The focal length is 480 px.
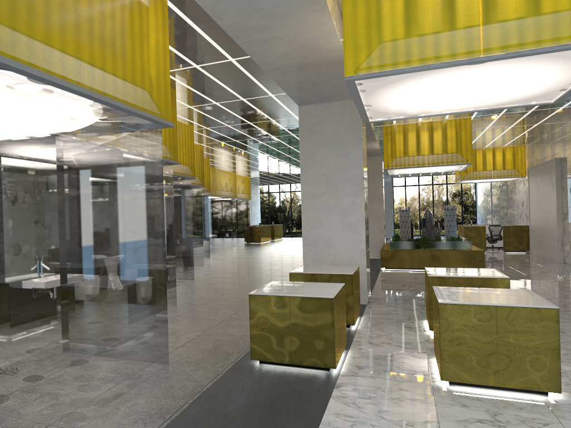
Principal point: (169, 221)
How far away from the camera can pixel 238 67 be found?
443 inches

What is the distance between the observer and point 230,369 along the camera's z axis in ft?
24.2

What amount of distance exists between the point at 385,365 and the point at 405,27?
489cm

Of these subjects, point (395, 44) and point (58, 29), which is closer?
point (58, 29)

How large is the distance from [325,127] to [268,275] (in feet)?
26.1

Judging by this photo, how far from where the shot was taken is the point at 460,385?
637cm

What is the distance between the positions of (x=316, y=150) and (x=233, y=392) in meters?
8.33

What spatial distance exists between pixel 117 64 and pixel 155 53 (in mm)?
1214

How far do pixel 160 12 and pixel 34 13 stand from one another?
312cm

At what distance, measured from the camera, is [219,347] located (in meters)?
8.65

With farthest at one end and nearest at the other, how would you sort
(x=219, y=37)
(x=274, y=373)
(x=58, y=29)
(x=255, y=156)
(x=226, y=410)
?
(x=255, y=156) → (x=219, y=37) → (x=274, y=373) → (x=226, y=410) → (x=58, y=29)

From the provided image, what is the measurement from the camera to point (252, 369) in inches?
289

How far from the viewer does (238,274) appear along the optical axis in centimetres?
1966

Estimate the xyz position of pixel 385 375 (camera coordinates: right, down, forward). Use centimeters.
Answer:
(311, 224, 690)

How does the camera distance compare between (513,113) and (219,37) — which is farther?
(513,113)

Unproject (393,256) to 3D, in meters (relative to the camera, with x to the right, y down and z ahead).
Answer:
(9.19, 1.45, 19.54)

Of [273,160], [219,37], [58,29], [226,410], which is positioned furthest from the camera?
[273,160]

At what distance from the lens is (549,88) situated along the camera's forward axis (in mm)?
7104

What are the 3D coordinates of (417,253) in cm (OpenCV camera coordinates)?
(997, 131, 1914)

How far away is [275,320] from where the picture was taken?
7.34m

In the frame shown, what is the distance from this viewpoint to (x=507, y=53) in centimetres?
550

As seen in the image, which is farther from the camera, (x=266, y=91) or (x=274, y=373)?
(x=266, y=91)

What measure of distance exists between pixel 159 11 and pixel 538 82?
5.57m
